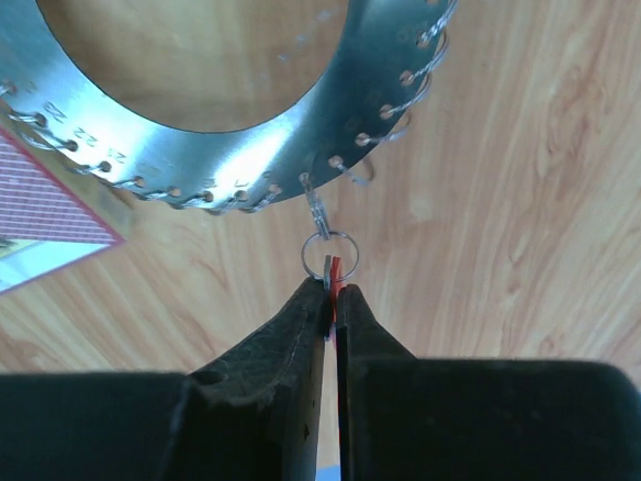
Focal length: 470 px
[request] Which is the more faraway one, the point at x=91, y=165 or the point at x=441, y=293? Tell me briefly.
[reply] The point at x=441, y=293 is the farther one.
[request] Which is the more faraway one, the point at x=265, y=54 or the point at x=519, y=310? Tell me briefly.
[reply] The point at x=519, y=310 is the farther one.
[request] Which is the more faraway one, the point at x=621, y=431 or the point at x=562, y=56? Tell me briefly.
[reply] The point at x=562, y=56 is the farther one.
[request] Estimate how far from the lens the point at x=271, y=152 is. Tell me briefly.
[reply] Maybe 173 millimetres.
